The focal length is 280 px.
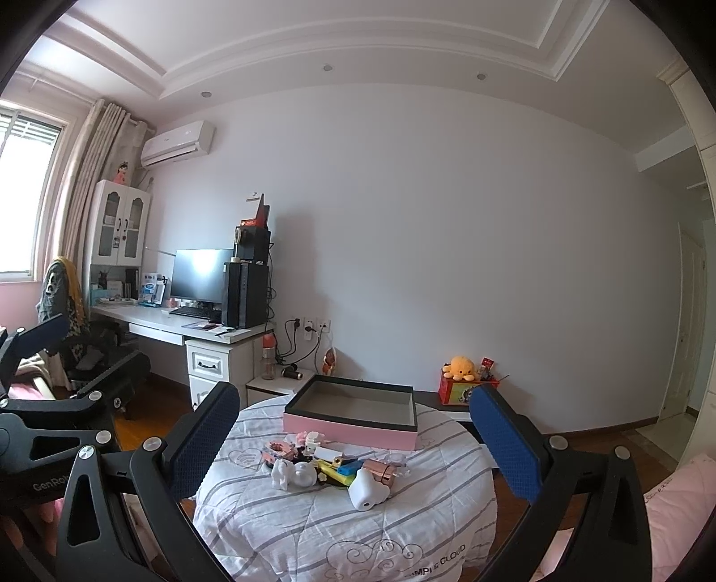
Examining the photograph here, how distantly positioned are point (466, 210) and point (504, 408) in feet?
5.690

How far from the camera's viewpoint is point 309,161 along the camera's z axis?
5.529ft

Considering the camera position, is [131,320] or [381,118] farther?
[381,118]

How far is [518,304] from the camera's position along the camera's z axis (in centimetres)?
152.9

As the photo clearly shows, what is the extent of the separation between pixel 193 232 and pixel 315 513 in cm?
212.1

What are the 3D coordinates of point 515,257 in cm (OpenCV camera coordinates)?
(103.9, -31.3, 152.0)

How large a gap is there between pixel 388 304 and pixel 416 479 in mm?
1290

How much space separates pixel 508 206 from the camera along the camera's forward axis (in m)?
1.508

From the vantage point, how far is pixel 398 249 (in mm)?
1627

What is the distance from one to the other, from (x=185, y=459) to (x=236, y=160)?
2232 mm

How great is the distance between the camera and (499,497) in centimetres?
105.0

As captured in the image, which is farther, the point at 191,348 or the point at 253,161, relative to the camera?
the point at 253,161

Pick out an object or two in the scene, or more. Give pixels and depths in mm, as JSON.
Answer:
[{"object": "round worktop", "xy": [402, 528], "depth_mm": 282}]

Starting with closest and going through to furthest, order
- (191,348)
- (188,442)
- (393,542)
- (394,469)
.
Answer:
(188,442)
(393,542)
(394,469)
(191,348)

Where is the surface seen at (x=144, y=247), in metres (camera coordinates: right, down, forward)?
(-1.884, -0.535, 1.944)

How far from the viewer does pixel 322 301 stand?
1.704 m

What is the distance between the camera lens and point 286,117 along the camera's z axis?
5.563ft

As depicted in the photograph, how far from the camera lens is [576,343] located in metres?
1.462
